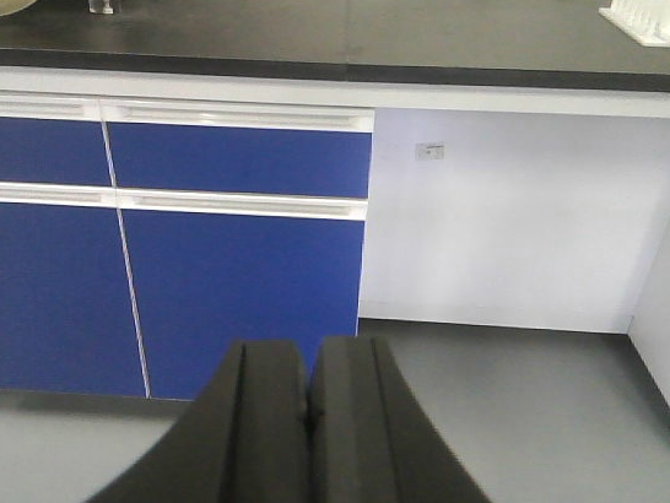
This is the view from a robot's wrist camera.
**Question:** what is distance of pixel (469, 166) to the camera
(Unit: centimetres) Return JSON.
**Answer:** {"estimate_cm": 124.4}

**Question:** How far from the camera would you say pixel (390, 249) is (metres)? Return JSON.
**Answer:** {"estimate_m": 1.376}

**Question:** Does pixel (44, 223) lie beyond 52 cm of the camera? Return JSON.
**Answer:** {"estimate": true}

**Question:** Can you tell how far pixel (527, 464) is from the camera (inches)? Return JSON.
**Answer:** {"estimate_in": 45.6}

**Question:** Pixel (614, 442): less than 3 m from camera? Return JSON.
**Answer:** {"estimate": true}

